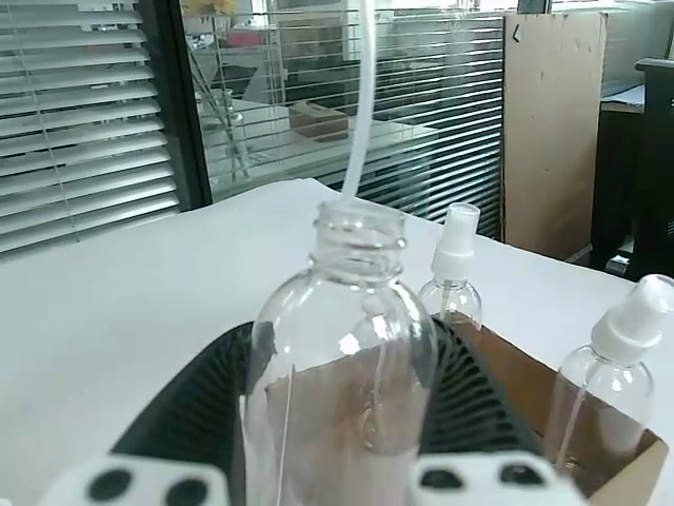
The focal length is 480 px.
[request] Taking 300 cm as the threshold, is the surface at (x=589, y=169) beyond it from the camera? Format: JSON
[reply] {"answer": false}
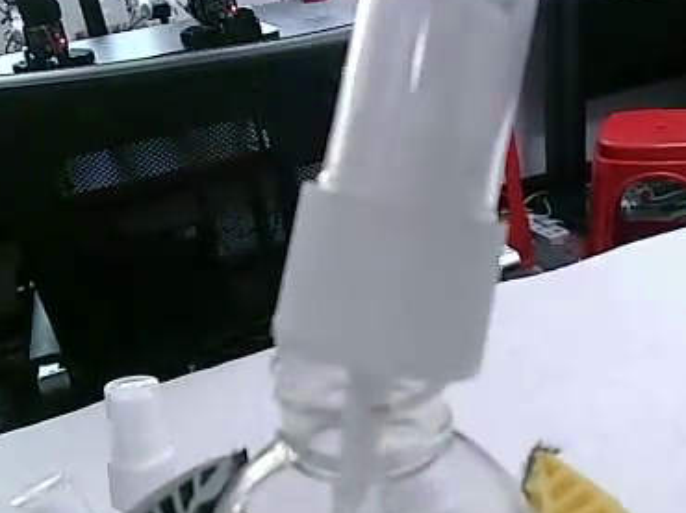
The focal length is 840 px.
[request] Taking 22 cm as the threshold, is the surface at (x=592, y=350) beyond it from the camera? Format: JSON
[reply] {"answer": true}
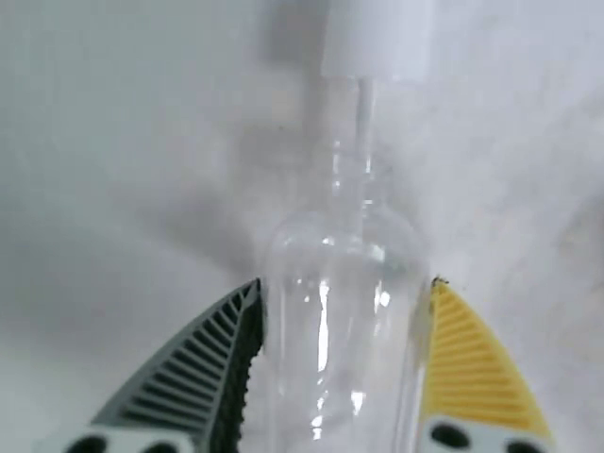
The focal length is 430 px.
[request] Taking 20 cm as the threshold, is the surface at (x=226, y=132) beyond it from the camera? Format: JSON
[reply] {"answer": false}
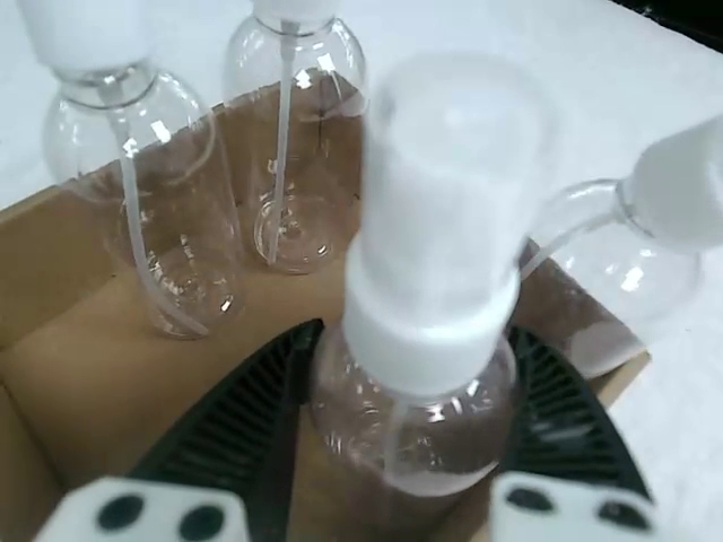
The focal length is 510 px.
[request] Taking 9.8 cm as the threshold, is the surface at (x=41, y=158) beyond it from the camera? Format: JSON
[reply] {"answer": true}
